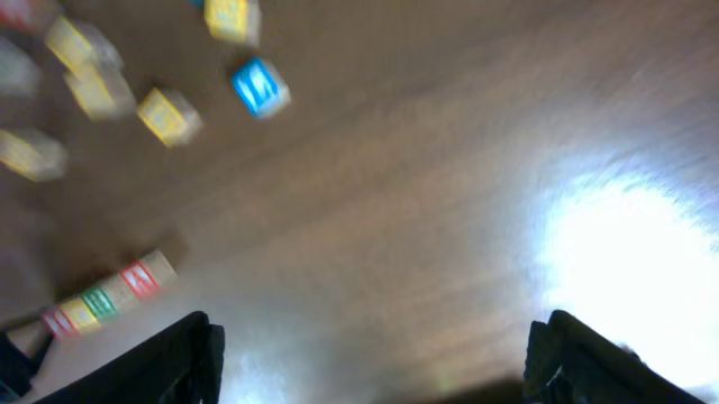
What's the left/right, up/down, in/out move that gets the jaws onto the block at (261, 88)?

8.2 cm left / 3.1 cm up / 24.5 cm forward

to point at the cube at (236, 21) how must the gripper move in left right and up down

10.0 cm left / 8.2 cm up

What is the remaining forward travel for the fingers to reach the cube at (236, 21)?

about 25.9 cm

